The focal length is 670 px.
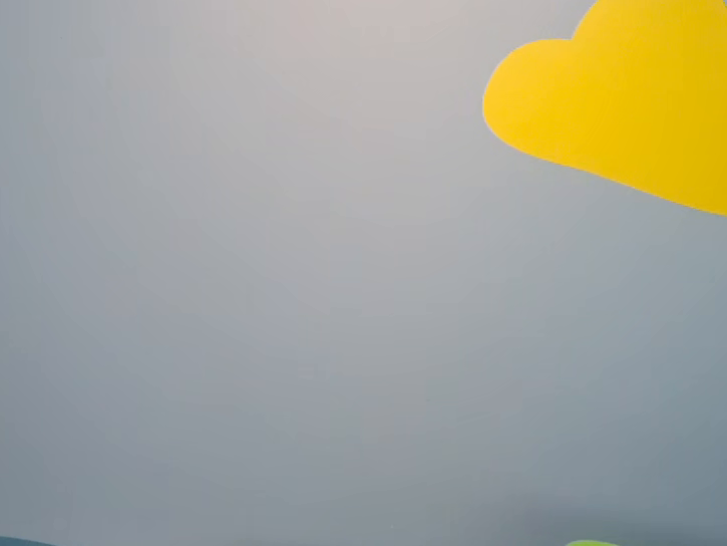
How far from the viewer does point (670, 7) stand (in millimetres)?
530

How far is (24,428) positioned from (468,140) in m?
0.378

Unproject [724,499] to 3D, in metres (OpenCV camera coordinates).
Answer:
(0.318, 0.196, 0.645)

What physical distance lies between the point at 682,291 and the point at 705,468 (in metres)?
0.160

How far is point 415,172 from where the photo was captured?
19.99 inches

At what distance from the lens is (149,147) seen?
0.456m

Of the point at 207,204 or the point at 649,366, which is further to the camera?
the point at 649,366

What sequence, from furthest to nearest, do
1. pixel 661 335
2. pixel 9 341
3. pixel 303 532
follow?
pixel 661 335, pixel 303 532, pixel 9 341

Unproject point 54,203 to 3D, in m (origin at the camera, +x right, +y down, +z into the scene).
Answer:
(-0.212, -0.043, 0.446)

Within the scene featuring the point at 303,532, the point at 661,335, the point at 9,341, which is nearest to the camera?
the point at 9,341

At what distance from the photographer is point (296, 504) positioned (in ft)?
1.766

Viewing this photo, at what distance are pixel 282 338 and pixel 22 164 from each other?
213 millimetres

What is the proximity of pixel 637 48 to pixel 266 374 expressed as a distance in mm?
330

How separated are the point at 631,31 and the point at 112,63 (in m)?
0.347

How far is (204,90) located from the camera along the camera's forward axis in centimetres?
45.9

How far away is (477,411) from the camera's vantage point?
0.562 meters

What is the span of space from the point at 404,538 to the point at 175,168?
1.125 feet

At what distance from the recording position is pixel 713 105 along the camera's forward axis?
55.5 centimetres

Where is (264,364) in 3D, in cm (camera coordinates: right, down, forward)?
(-7.8, 6.8, 50.7)

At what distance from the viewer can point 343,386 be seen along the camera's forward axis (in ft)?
1.731

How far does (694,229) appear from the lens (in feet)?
1.884

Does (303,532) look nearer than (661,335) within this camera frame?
Yes

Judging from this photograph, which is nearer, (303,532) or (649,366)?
(303,532)
